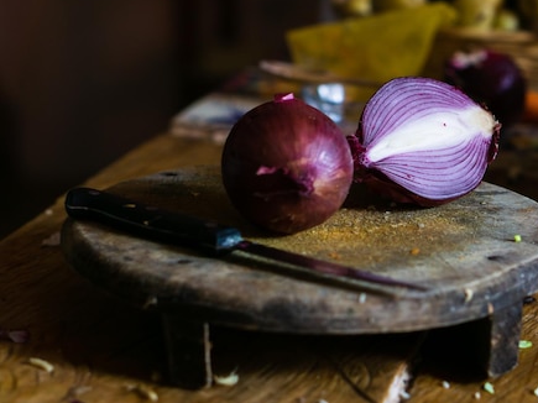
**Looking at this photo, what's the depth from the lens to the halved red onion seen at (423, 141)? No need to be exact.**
93 cm

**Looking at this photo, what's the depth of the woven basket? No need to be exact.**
151 cm

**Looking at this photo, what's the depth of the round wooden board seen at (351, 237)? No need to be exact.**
88 cm

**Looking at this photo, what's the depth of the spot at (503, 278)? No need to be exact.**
83 cm

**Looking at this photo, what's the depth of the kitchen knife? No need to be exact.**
84 cm

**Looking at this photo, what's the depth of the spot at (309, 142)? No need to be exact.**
85 cm

